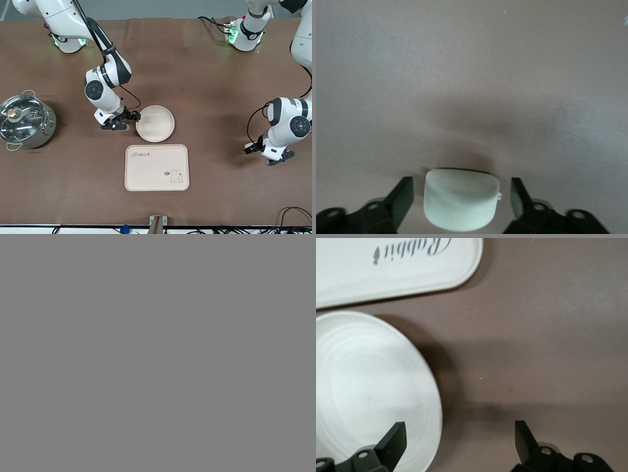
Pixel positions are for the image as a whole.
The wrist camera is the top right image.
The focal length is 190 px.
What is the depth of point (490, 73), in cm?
16.0
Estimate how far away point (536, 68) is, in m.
0.160
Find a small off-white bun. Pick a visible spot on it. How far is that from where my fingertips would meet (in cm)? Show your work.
Where the fingertips would meet: at (461, 190), depth: about 16.4 cm
Small off-white bun: at (461, 198), depth: about 13.8 cm
Forward = object depth - fingertip depth = 13.8 - 16.4 = -2.6 cm
Right of the fingertips: about 0.2 cm
Down from the fingertips: about -0.3 cm
Distance = sqrt(forward^2 + right^2 + down^2) = sqrt((-2.6)^2 + 0.2^2 + (-0.3)^2) = 2.6 cm
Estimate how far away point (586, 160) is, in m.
0.174
